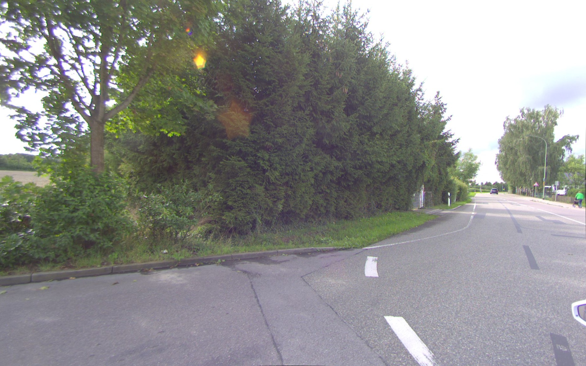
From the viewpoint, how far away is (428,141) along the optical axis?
19.3m

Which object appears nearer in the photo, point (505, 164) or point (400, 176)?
point (400, 176)

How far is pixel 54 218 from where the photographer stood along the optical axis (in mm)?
4901

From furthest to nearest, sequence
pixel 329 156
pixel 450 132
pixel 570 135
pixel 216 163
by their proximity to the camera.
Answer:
1. pixel 570 135
2. pixel 450 132
3. pixel 329 156
4. pixel 216 163

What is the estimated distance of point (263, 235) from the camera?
301 inches

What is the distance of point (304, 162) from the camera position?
28.1ft

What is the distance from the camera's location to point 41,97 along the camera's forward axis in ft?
18.7

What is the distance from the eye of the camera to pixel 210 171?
7.99 m

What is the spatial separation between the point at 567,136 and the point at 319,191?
77265mm

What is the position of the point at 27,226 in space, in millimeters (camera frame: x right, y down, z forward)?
(-4386, 656, 4919)

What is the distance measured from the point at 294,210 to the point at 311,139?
2358 mm

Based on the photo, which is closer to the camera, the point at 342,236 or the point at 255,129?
the point at 255,129

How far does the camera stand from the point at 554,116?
64.1 meters

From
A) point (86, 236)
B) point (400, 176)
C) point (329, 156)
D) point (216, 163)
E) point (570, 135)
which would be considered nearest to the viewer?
point (86, 236)

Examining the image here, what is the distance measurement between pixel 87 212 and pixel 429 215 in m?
14.4

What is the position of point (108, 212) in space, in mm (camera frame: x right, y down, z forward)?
(-3465, 482, 5587)

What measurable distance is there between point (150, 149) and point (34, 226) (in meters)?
6.57

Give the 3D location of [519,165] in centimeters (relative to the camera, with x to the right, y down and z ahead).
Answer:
(4637, -384, 6210)

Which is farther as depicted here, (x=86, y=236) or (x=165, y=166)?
(x=165, y=166)

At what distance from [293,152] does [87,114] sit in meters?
4.85

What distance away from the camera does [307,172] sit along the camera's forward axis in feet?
28.8

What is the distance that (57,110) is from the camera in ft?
19.2

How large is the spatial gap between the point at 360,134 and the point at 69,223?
344 inches
